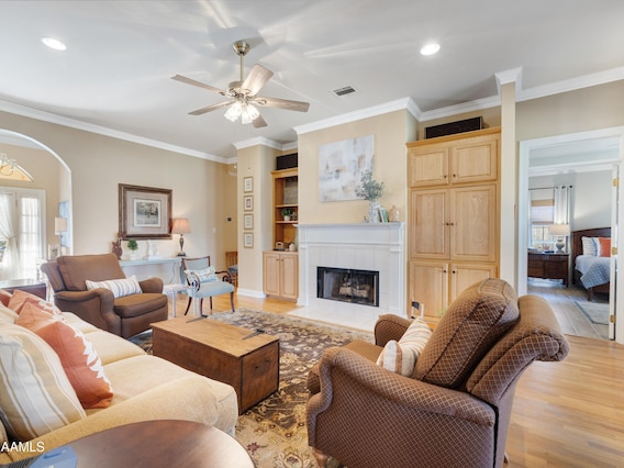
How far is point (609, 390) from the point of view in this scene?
2.38 meters

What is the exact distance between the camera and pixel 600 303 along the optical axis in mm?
5121

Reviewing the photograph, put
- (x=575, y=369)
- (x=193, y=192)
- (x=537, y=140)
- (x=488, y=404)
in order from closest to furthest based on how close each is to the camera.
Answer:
(x=488, y=404)
(x=575, y=369)
(x=537, y=140)
(x=193, y=192)

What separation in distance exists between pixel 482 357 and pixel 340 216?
136 inches

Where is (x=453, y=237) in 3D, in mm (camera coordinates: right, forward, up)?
(1743, 3820, -48)

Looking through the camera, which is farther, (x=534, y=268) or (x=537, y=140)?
(x=534, y=268)

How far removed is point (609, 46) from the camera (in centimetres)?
284

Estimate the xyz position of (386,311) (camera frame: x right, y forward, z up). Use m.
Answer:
(1.00, 4.14, -1.05)

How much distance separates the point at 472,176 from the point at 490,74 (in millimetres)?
1088

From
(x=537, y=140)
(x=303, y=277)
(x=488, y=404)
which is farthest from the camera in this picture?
(x=303, y=277)

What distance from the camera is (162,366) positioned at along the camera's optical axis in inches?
66.3

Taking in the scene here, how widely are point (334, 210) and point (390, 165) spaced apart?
1.04 meters

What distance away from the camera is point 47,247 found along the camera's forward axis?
5.38m

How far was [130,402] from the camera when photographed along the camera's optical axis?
3.44 ft

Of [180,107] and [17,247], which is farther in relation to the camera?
[17,247]

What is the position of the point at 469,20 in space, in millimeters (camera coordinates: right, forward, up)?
(1244, 2446, 1695)

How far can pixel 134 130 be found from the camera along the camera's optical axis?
4.83 meters

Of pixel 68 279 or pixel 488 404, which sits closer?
pixel 488 404

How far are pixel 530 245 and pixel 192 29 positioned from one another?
845 centimetres

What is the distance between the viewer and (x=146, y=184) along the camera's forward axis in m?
5.37

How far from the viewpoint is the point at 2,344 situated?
0.86 m

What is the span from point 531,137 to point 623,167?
888 mm

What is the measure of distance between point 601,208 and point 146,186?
938cm
